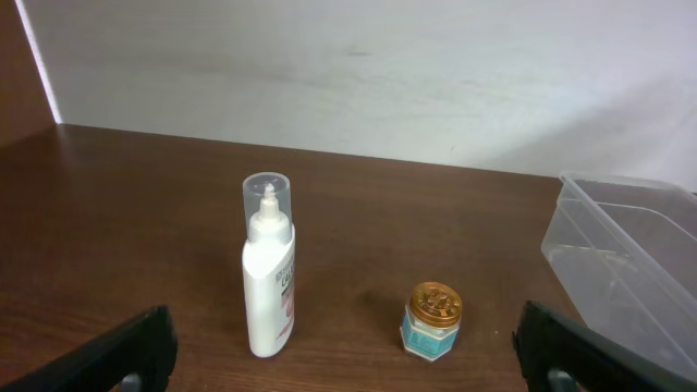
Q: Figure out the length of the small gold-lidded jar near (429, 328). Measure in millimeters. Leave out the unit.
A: 60
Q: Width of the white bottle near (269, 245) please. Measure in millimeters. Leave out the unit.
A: 34
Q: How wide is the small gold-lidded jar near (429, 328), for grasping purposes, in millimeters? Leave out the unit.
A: 41
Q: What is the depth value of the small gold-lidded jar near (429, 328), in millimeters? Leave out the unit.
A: 264
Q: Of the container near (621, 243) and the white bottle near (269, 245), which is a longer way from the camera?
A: container
